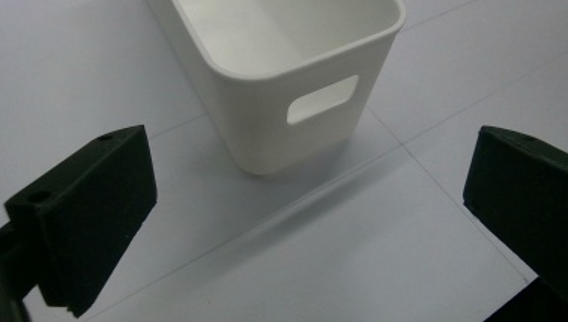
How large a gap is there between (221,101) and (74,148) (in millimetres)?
133

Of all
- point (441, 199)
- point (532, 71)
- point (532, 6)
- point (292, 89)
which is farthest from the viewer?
point (532, 6)

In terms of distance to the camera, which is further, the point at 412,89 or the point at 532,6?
the point at 532,6

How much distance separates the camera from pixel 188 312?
0.17 metres

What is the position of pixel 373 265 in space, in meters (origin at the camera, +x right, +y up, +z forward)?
(0.051, -0.059, 0.183)

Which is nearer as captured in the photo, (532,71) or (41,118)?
(41,118)

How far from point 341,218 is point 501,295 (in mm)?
96

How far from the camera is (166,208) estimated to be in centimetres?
19.9

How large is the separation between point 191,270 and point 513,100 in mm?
262

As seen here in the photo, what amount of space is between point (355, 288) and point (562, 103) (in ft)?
0.73

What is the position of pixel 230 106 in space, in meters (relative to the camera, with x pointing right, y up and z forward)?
(-0.024, 0.025, 0.148)

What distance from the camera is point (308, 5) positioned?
0.757 feet

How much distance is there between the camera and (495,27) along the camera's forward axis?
0.959 ft

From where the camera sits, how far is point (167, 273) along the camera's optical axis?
179 millimetres

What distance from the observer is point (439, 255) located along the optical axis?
0.19 m

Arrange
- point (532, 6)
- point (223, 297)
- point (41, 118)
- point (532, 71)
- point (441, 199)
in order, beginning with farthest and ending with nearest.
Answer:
1. point (532, 6)
2. point (532, 71)
3. point (41, 118)
4. point (441, 199)
5. point (223, 297)

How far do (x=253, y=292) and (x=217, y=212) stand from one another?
0.170 ft

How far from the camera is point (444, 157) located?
0.22m

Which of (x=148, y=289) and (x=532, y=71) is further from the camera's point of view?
(x=532, y=71)

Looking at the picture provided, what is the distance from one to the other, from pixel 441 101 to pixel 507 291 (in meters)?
0.14

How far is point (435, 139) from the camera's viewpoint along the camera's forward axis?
9.04 inches

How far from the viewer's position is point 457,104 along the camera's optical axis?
0.807 ft

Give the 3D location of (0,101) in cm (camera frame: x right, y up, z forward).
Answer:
(-20.6, 4.3, 23.9)
